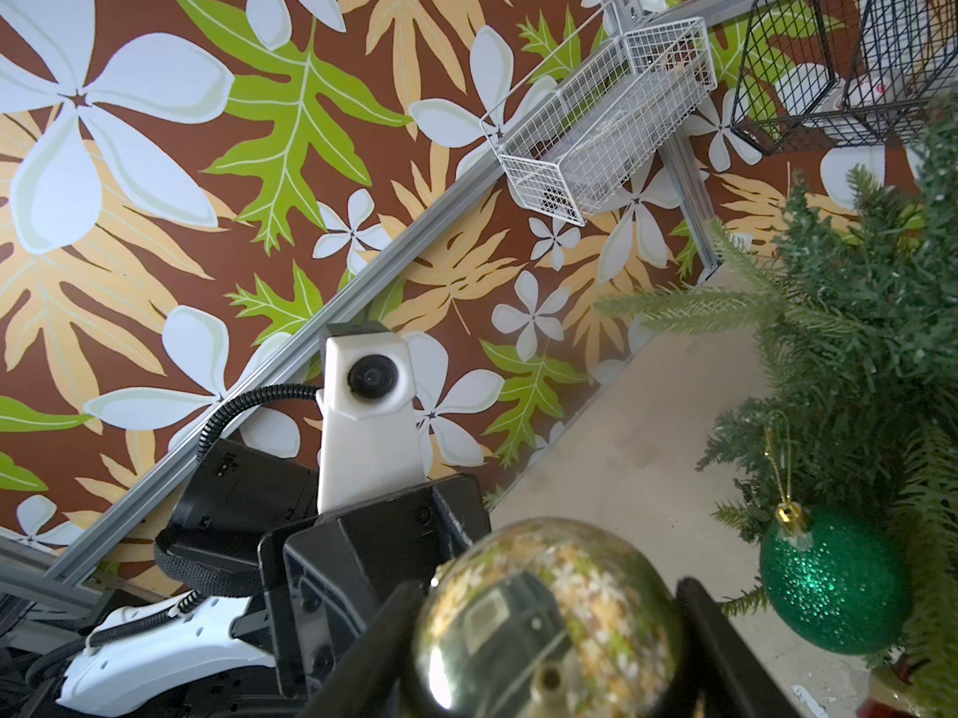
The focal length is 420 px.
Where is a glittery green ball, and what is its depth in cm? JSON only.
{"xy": [837, 586], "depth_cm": 17.1}
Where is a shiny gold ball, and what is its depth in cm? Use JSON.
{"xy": [547, 641], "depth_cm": 6.4}
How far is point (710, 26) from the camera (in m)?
0.521
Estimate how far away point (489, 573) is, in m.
0.073
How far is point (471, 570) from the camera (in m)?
0.074
